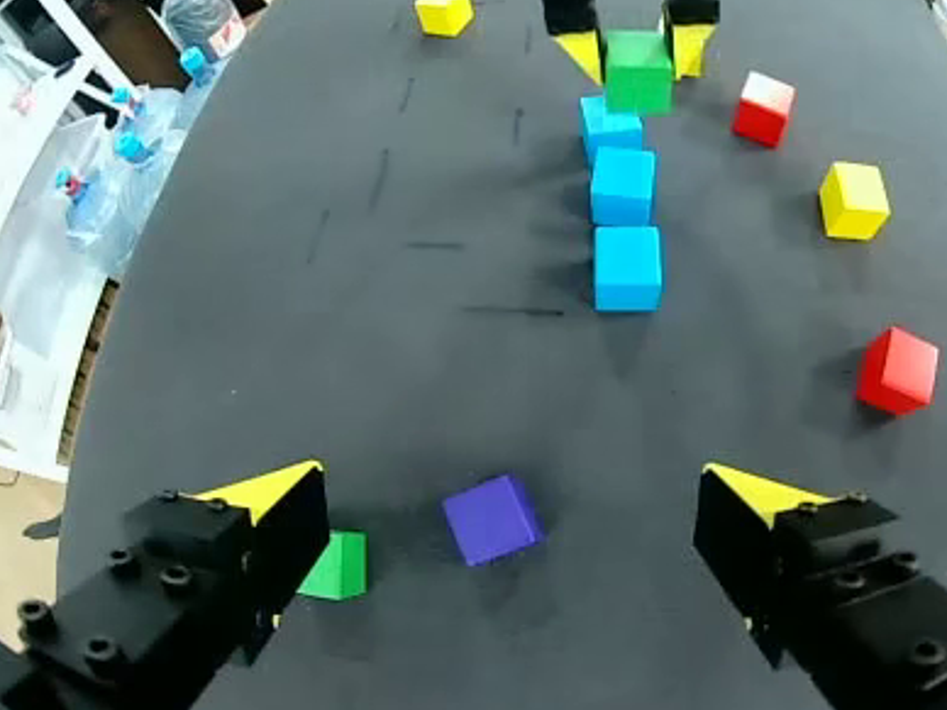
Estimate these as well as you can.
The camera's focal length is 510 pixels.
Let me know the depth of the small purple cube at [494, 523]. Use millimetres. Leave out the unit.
188

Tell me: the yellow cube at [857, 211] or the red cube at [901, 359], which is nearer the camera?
red cube

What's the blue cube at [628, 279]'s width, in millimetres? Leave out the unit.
29

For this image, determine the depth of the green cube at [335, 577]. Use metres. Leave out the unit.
0.186

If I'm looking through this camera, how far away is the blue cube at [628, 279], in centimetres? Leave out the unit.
22.3

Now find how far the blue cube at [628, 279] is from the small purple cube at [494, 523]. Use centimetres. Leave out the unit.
11.9

